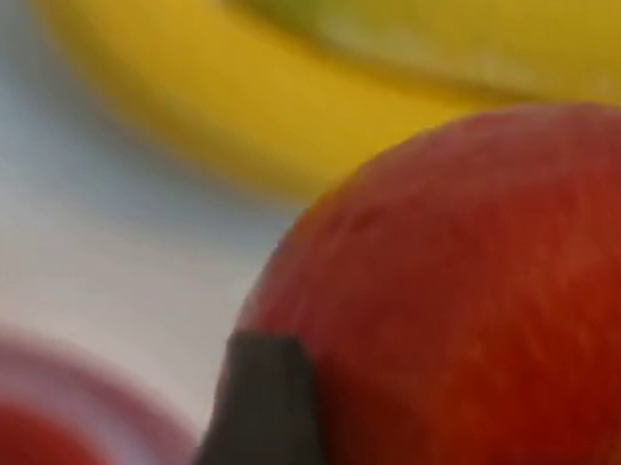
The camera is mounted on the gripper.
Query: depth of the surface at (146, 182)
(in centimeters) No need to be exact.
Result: 31 cm
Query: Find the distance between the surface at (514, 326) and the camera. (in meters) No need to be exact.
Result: 0.10 m
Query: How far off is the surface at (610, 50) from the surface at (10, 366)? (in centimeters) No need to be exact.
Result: 16 cm
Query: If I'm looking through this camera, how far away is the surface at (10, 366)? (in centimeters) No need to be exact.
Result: 30 cm
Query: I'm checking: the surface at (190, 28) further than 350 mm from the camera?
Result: No
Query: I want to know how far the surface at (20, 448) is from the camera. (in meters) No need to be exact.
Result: 0.26 m
